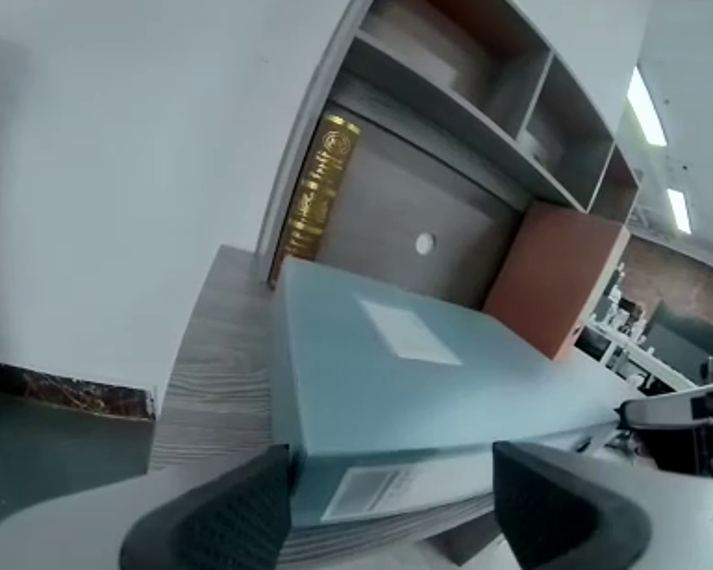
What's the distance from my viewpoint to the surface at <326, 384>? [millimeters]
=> I'd say 106 millimeters.
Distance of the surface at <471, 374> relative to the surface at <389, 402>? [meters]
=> Roughly 0.093 meters in a straight line.
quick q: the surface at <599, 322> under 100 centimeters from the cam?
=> nope
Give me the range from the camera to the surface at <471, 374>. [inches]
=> Its depth is about 6.8 inches.
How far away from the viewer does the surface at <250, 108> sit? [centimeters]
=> Estimated at 39.3 centimeters.
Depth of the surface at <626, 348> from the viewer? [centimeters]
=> Around 161.4 centimeters.
